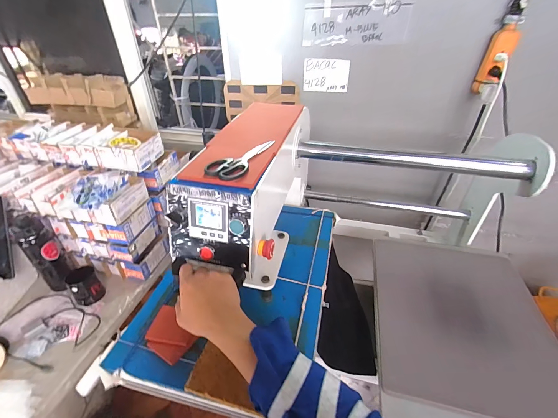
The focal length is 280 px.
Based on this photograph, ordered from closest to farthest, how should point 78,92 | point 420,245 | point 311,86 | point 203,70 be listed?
point 420,245 → point 311,86 → point 78,92 → point 203,70

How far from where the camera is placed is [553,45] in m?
1.011

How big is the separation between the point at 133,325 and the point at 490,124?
114.1 centimetres

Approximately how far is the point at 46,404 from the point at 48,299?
0.357 meters

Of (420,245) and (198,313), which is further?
(420,245)

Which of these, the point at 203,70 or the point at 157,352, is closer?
the point at 157,352

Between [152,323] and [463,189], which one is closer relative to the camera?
[152,323]

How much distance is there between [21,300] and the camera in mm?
926

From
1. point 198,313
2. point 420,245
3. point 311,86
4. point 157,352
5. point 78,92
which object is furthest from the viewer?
point 78,92

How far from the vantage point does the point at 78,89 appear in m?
1.140

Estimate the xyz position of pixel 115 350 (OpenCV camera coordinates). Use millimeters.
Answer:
(-343, 297, 577)

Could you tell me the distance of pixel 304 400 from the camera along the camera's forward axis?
0.319 meters

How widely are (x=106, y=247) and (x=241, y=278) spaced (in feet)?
2.141

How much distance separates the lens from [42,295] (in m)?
0.952

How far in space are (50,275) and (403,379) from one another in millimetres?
1089

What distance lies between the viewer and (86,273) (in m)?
0.884

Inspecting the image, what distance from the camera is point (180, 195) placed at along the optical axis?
476mm

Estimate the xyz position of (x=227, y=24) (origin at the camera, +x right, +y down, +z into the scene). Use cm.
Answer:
(-18.0, -64.6, 96.6)

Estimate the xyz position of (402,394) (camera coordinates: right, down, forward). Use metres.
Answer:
(0.252, 0.380, 0.564)

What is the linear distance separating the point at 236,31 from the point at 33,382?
3.976 feet

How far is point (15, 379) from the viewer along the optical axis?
2.369 feet

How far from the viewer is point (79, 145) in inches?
36.19

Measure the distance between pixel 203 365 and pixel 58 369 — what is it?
1.672ft
